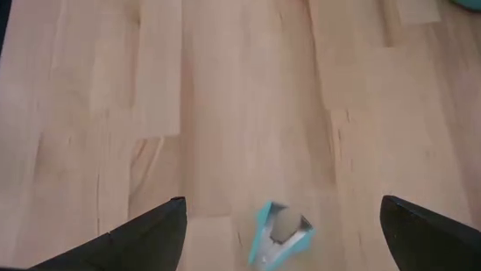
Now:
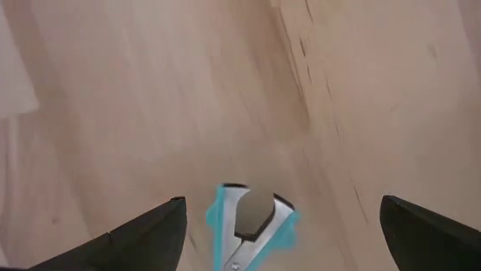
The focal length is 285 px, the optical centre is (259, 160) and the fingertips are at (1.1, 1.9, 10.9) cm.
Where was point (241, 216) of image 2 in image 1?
[277, 226]
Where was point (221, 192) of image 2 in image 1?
[269, 202]
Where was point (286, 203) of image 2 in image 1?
[308, 223]
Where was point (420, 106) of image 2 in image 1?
[413, 187]
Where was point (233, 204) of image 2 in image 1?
[273, 216]
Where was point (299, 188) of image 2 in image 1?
[319, 219]
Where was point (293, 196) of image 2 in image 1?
[314, 222]
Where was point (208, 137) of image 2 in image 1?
[268, 177]
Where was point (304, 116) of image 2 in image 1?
[332, 176]
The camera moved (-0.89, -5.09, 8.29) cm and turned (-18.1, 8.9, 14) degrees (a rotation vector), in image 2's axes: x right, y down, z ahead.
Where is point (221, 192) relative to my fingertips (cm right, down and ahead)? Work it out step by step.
Match in image 1: (269, 202)
Lens distortion: small
Without the rotation = (269, 202) rotated by (18.1, -8.9, -14) degrees = (223, 114)
Parallax in y = 114 - 192 = -78 px
Pixels from centre = 114 - 160 = -46 px
Depth = (focal length * move down - pixels from centre * move ahead) / parallax = (285 * (-5.09) - (-46) * 8.29) / (-78) = (-1450.65 - (-381.34)) / (-78) = -1069.31 / (-78) = 13.7 cm
Right of the camera = (x - centre x) * depth / focal length = (221 - 259) * 13.7 / 285 = -1.8 cm
Down from the camera = (y - centre y) * depth / focal length = (192 - 160) * 13.7 / 285 = 1.5 cm
From the fingertips = (right, down, depth) - fingertips = (-1.8, 1.5, 13.7) - (1.1, 1.9, 10.9) = (-2.9, -0.4, 2.8) cm
Is that point where the fingertips would close? no
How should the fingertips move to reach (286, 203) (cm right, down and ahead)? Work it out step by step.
Match in image 1: (308, 223)
Lens distortion: small
Without the rotation = (308, 223) rotated by (18.1, -8.9, -14) degrees = (265, 124)
Parallax in y = 124 - 203 = -79 px
Pixels from centre = 124 - 160 = -36 px
Depth = (focal length * move down - pixels from centre * move ahead) / parallax = (285 * (-5.09) - (-36) * 8.29) / (-79) = (-1450.65 - (-298.44)) / (-79) = -1152.21 / (-79) = 14.6 cm
Right of the camera = (x - centre x) * depth / focal length = (286 - 259) * 14.6 / 285 = 1.4 cm
Down from the camera = (y - centre y) * depth / focal length = (203 - 160) * 14.6 / 285 = 2.2 cm
From the fingertips = (right, down, depth) - fingertips = (1.4, 2.2, 14.6) - (1.1, 1.9, 10.9) = (0.3, 0.3, 3.7) cm
Is that point where the fingertips would close? no
